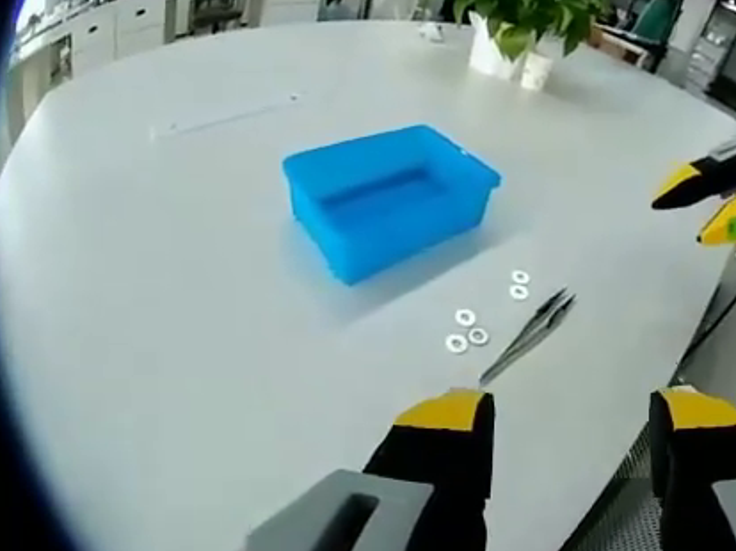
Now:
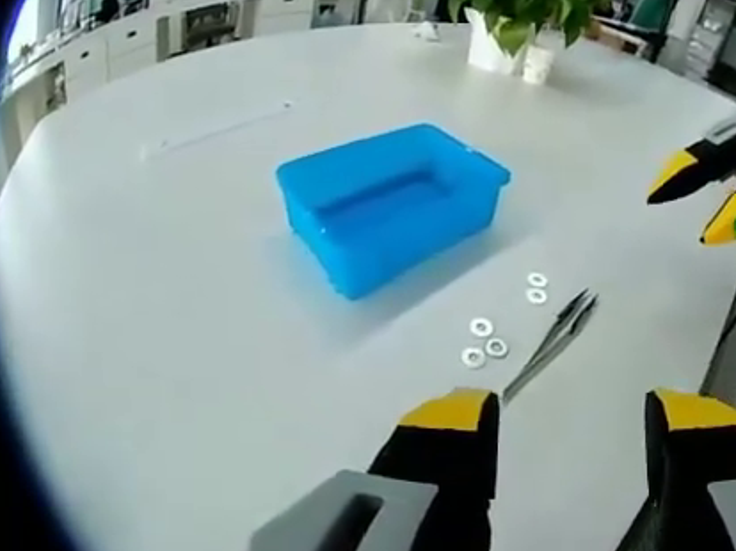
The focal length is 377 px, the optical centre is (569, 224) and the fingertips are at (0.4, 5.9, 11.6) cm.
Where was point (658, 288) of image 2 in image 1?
[639, 292]
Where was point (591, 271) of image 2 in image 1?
[573, 271]
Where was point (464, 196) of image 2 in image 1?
[457, 195]
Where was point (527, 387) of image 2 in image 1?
[504, 373]
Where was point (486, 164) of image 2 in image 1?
[478, 167]
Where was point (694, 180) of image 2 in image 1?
[696, 191]
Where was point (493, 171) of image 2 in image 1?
[484, 174]
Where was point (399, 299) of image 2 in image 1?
[392, 287]
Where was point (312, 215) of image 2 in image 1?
[315, 206]
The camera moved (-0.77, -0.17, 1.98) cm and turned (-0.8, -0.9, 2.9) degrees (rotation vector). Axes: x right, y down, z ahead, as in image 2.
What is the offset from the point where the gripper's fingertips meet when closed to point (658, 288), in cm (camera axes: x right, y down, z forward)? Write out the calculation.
Match in image 1: (639, 292)
Lens distortion: too large to triangulate
Depth by eye ≈ 33.2 cm
Right of the camera ≈ 8.1 cm
Down from the camera ≈ 5.8 cm
Offset = (right, down, depth) − fingertips = (8.1, 5.8, 33.2) − (0.4, 5.9, 11.6) = (7.7, -0.1, 21.6) cm
Would the fingertips close on that exact spot? no
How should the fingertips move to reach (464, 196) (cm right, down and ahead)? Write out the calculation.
Match in image 1: (457, 195)
Lens distortion: small
Without the rotation = (457, 195) rotated by (0.8, 0.9, -2.9) degrees = (462, 195)
Disparity in x = 462 − 464 = -2 px, too small to triangulate
Depth by eye ≈ 27.5 cm
Right of the camera ≈ -7.9 cm
Down from the camera ≈ -2.1 cm
Offset = (right, down, depth) − fingertips = (-7.9, -2.1, 27.5) − (0.4, 5.9, 11.6) = (-8.3, -8.0, 15.9) cm
Would the fingertips close on that exact spot? no
